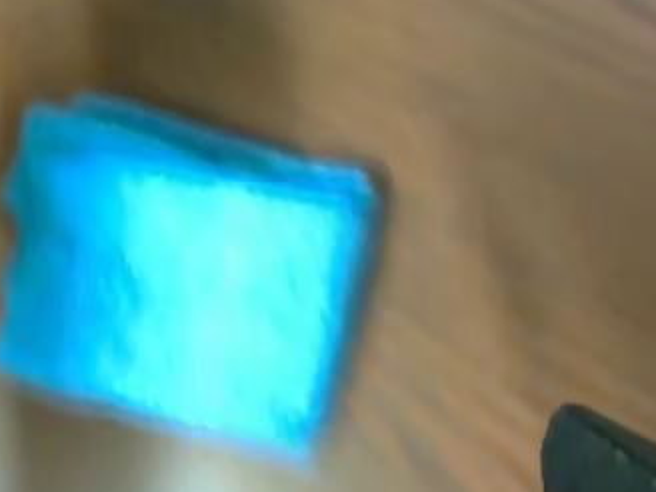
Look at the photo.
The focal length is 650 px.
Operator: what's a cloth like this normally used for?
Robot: Usually for wiping or cleaning surfaces.
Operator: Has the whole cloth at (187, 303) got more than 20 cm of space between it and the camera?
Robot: yes
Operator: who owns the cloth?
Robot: Can't tell who owns it from a photo.
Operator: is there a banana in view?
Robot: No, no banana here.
